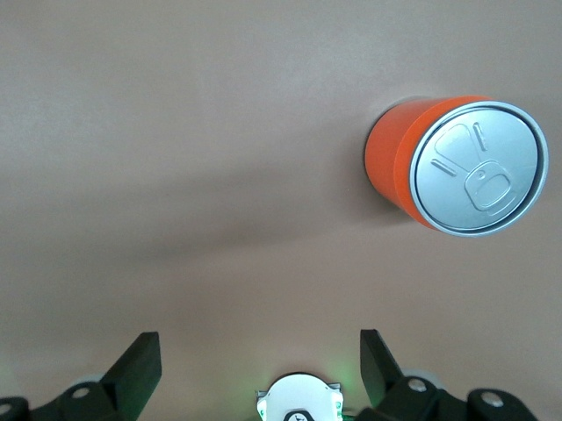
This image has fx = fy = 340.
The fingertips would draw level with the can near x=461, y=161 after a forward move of 0.25 metres.
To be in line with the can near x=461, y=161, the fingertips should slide 0.22 metres to the right.
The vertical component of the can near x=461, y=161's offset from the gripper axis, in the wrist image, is 0.09 metres up.
